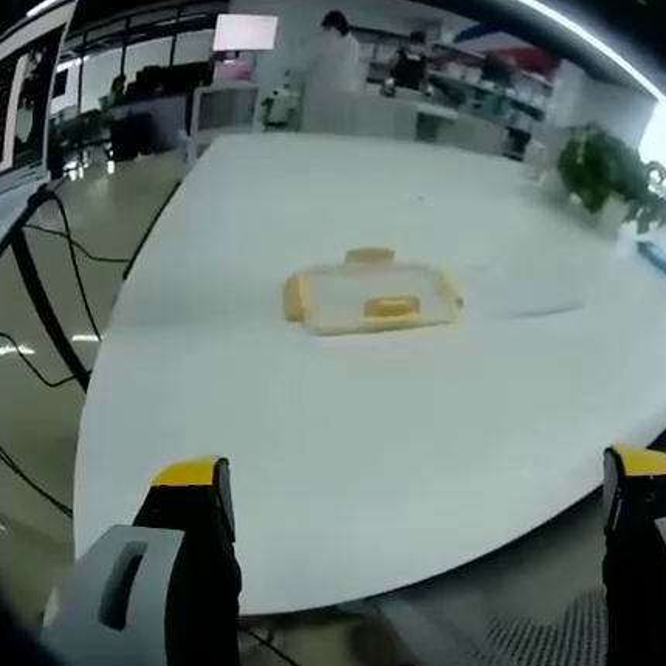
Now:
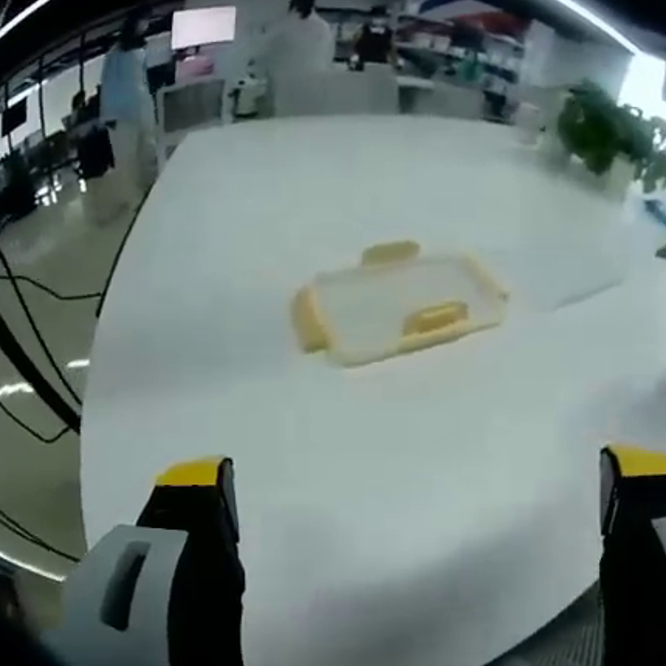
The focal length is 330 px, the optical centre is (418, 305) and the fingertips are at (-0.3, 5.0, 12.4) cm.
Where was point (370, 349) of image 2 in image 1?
[338, 325]
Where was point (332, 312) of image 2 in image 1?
[314, 294]
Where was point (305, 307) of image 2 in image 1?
[293, 288]
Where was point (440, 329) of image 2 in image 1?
[395, 316]
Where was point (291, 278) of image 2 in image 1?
[287, 265]
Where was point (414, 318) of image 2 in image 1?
[373, 304]
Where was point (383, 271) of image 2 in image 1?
[363, 271]
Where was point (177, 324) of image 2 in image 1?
[189, 289]
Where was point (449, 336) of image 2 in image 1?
[405, 325]
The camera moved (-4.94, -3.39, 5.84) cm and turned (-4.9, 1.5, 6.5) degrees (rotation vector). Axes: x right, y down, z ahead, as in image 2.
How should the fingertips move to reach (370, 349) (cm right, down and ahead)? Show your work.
Match in image 1: (338, 325)
Lens distortion: small
With the camera's turn undone = (338, 325) rotated by (4.9, -1.5, -6.5) degrees = (330, 306)
Disparity in y = 306 - 349 = -43 px
Pixels from centre = 306 - 305 = 1 px
Depth = (focal length · move down - pixels from centre · move ahead) / disparity = (330 · (-3.39) - 1 · 5.84) / (-43) = (-1118.7 - 5.84) / (-43) = -1124.54 / (-43) = 26.2 cm
Right of the camera = (x - centre x) · depth / focal length = (370 - 418) · 26.2 / 330 = -3.8 cm
Down from the camera = (y - centre y) · depth / focal length = (349 - 305) · 26.2 / 330 = 3.5 cm
Offset = (right, down, depth) - fingertips = (-3.8, 3.5, 26.2) - (-0.3, 5.0, 12.4) = (-3.5, -1.5, 13.8) cm
Between the fingers? no
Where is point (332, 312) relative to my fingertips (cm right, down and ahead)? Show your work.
Match in image 1: (314, 294)
Lens distortion: small
With the camera's turn undone = (314, 294) rotated by (4.9, -1.5, -6.5) degrees = (302, 278)
Disparity in y = 278 - 312 = -34 px
Pixels from centre = 278 - 305 = -27 px
Depth = (focal length · move down - pixels from centre · move ahead) / disparity = (330 · (-3.39) - (-27) · 5.84) / (-34) = (-1118.7 - (-157.68)) / (-34) = -961.02 / (-34) = 28.3 cm
Right of the camera = (x - centre x) · depth / focal length = (332 - 418) · 28.3 / 330 = -7.4 cm
Down from the camera = (y - centre y) · depth / focal length = (312 - 305) · 28.3 / 330 = 0.6 cm
Offset = (right, down, depth) - fingertips = (-7.4, 0.6, 28.3) - (-0.3, 5.0, 12.4) = (-7.1, -4.4, 15.9) cm
Between the fingers? no
